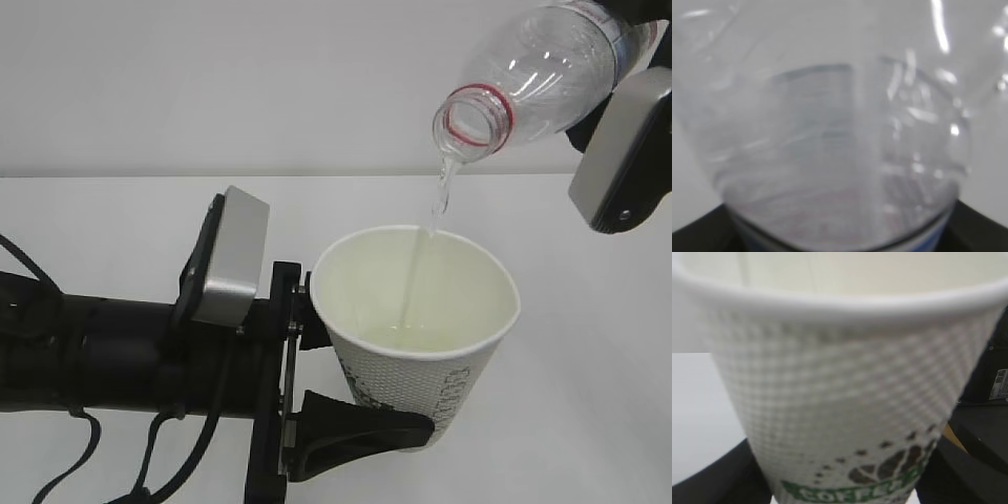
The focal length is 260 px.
Looking through the camera, the cup @ column 845, row 398 is about 5.5 cm away.
The distance from pixel column 690, row 488 to the cup @ column 845, row 398 is 4.8 cm.
The camera is separated from pixel column 933, row 452 by 8.8 cm.
Pixel column 789, row 403 is at a depth of 5.7 cm.
In camera coordinates, pixel column 690, row 488 has a depth of 6.8 cm.
